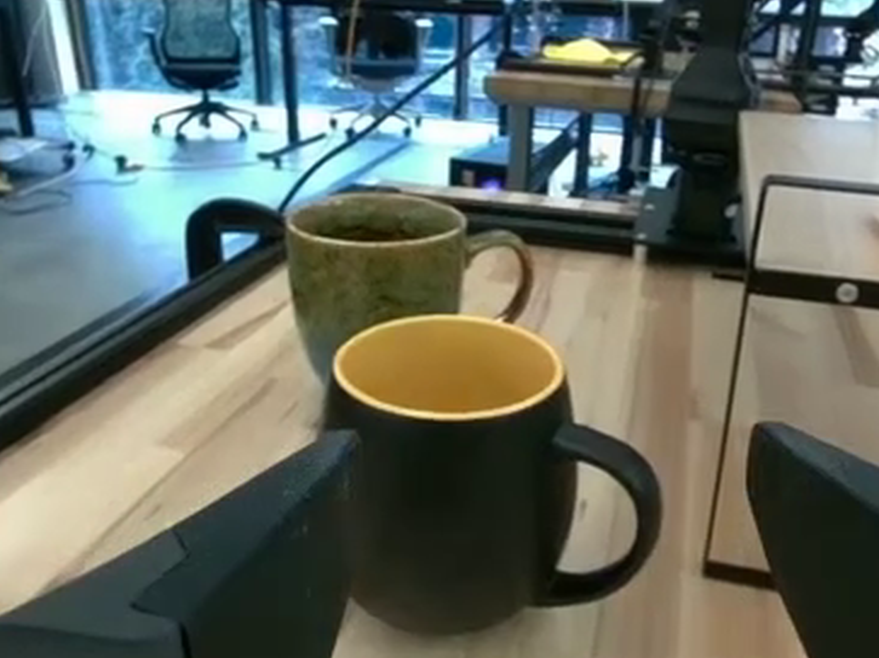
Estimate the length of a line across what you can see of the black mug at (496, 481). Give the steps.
Actual size ≈ 12.0 cm
Edges: (468, 317), (518, 611)
Size in pixels = √((518 - 468)² + (611 - 317)²) = 298 px
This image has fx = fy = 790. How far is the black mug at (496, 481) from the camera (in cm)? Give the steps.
Distance from the camera = focal length · actual size / size in pixels = 790 · 12.0 / 298 = 31.8 cm
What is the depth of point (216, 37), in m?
4.64
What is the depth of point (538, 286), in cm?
68.5
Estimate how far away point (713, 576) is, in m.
0.36
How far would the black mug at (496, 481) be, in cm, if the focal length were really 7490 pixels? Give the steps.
Distance from the camera = focal length · actual size / size in pixels = 7490 · 12.0 / 298 = 301.6 cm
